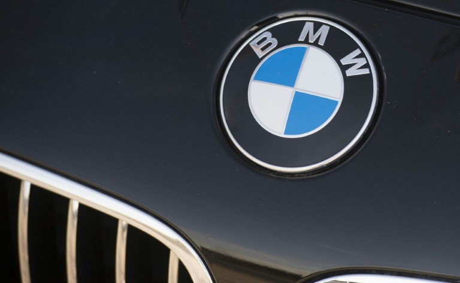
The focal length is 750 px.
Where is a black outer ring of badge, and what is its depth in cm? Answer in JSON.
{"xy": [309, 138], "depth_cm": 37.7}
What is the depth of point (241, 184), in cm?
37.9
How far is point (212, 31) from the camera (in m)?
0.404
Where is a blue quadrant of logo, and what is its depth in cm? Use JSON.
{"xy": [308, 113], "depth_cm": 37.8}
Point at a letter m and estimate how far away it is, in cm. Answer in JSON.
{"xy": [312, 33], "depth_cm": 39.3}
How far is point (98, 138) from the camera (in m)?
0.398
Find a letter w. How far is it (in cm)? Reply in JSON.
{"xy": [356, 63], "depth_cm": 38.4}
